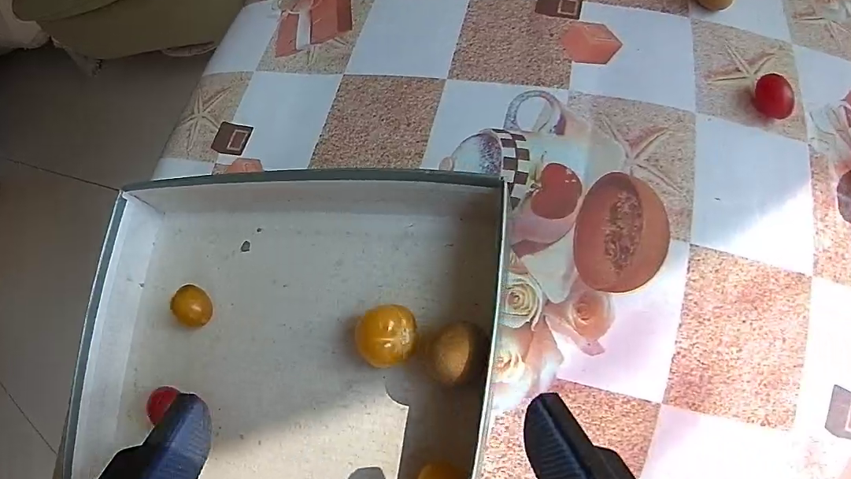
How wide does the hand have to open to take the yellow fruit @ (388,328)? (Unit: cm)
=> 2.4
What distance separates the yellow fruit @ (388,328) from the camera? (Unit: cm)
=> 18.3
